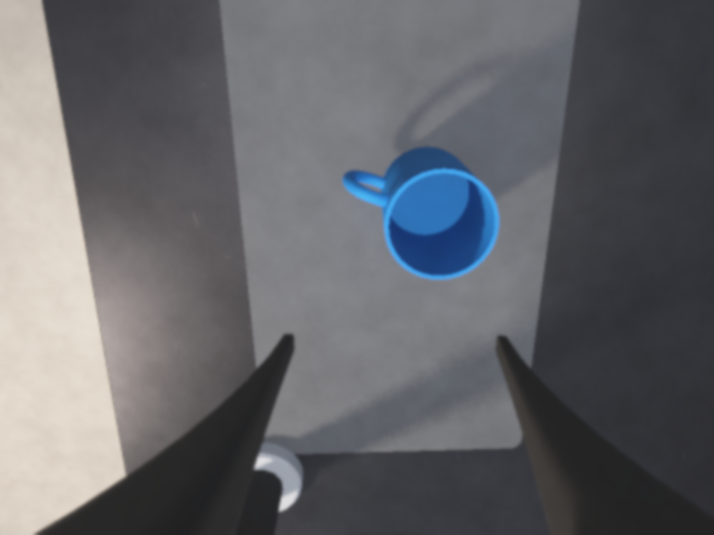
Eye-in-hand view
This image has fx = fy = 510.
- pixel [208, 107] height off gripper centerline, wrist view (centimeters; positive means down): -4.9
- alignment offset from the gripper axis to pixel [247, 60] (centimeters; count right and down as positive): [-12.6, -8.7]
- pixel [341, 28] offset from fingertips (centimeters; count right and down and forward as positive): [-4.6, -11.1, 32.1]
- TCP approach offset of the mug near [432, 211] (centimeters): 32.0
